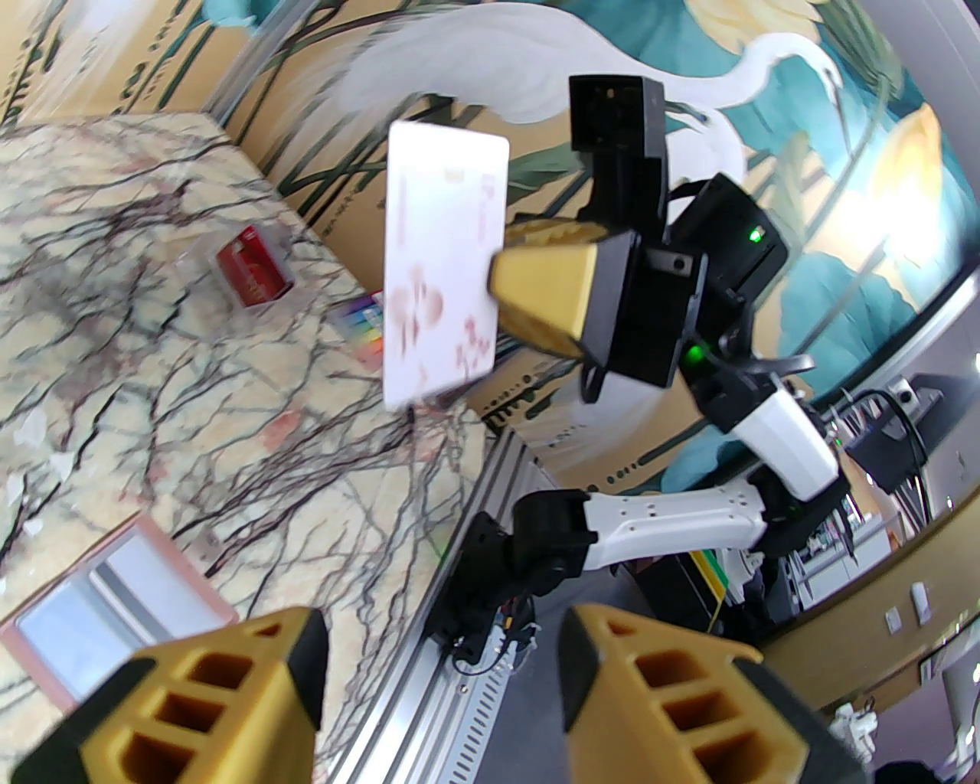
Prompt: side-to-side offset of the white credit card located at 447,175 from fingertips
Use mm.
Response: 10 mm right, roughly.

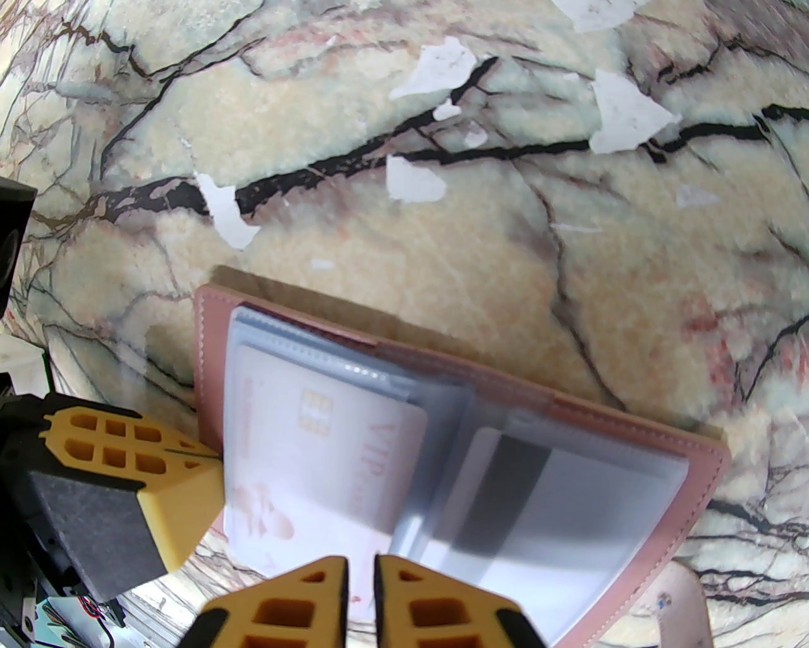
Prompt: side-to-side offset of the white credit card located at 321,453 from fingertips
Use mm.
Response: 14 mm left, roughly.

